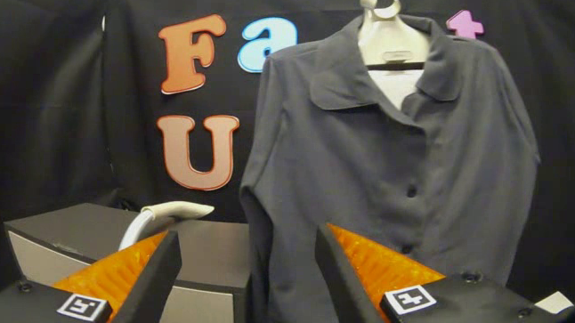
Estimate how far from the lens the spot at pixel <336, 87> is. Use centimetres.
39.4

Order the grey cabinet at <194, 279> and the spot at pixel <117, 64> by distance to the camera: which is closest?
grey cabinet at <194, 279>

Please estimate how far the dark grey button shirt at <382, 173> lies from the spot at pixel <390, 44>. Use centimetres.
23.0

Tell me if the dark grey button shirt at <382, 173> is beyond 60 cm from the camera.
no

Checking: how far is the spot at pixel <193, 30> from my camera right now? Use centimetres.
100.0

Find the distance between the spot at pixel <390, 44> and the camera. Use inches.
16.0

